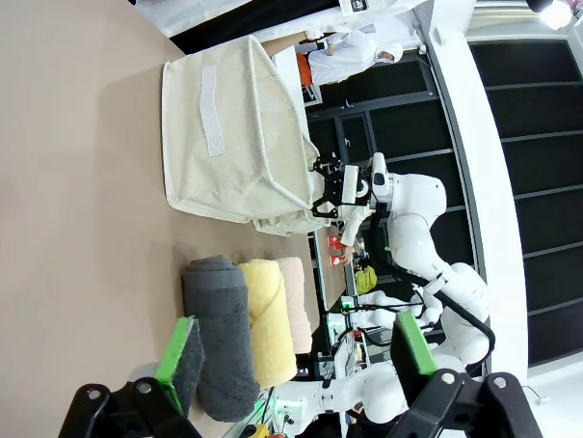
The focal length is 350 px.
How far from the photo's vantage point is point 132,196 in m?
0.356

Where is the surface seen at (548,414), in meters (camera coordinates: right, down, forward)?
(2.644, 1.979, 2.444)

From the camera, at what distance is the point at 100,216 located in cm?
30.0

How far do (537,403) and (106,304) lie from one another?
13.916 feet

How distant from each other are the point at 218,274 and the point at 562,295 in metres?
4.980

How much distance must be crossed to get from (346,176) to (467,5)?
13.972 feet

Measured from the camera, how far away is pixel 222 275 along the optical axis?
1.316ft

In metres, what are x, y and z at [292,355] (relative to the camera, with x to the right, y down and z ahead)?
(0.002, 0.237, 0.575)

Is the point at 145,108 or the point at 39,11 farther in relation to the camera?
the point at 145,108

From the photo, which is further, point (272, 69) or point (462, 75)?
point (462, 75)

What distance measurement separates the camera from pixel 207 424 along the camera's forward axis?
397 mm

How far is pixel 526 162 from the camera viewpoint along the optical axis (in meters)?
3.800

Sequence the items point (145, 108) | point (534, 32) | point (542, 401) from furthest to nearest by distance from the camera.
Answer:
point (534, 32) > point (542, 401) > point (145, 108)

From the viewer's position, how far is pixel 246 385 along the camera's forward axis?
0.385m

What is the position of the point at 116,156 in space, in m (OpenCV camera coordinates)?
(-0.187, -0.067, 0.336)

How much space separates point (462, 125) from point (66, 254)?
15.278 feet

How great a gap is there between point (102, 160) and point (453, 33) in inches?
203.71

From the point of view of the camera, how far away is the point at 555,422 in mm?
2248

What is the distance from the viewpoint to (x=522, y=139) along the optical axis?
3807 mm

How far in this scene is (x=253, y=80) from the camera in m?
0.419

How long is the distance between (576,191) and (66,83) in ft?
17.267

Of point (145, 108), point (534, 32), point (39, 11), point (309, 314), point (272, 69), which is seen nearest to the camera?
point (39, 11)

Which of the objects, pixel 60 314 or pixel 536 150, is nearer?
pixel 60 314
